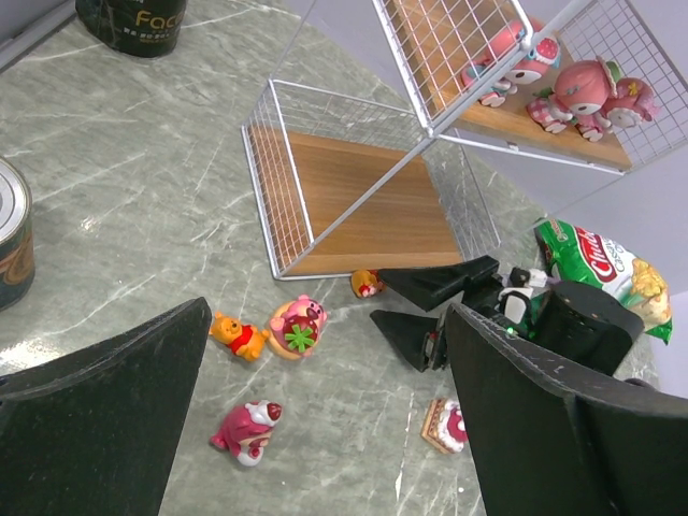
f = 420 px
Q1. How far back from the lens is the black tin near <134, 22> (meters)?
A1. Roughly 0.419m.

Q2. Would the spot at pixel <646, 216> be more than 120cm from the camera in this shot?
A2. No.

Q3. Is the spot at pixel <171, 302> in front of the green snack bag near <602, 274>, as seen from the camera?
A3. Yes.

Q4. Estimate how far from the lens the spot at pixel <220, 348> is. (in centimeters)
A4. Roughly 38.2cm.

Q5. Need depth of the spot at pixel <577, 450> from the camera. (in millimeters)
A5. Roughly 66mm.

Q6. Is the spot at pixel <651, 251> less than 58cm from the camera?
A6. No.

